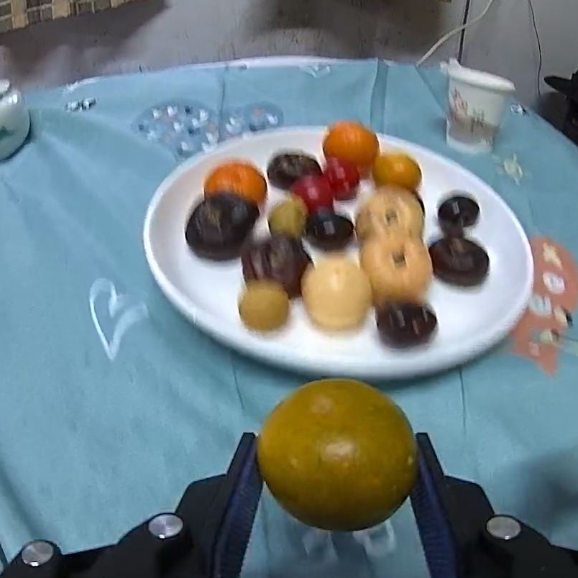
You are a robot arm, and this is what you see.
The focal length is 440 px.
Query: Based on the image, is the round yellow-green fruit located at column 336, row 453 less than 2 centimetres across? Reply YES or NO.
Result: NO
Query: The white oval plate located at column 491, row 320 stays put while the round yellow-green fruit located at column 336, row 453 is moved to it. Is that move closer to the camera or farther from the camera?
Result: Farther
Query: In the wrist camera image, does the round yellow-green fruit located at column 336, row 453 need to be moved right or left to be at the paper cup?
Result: Right
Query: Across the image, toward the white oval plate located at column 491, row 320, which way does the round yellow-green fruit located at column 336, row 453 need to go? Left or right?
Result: Right
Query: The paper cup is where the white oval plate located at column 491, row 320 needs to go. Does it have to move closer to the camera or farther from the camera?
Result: Farther
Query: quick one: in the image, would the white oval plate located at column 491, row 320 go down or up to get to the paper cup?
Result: Up
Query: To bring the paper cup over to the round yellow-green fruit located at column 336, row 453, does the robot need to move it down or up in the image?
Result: Down
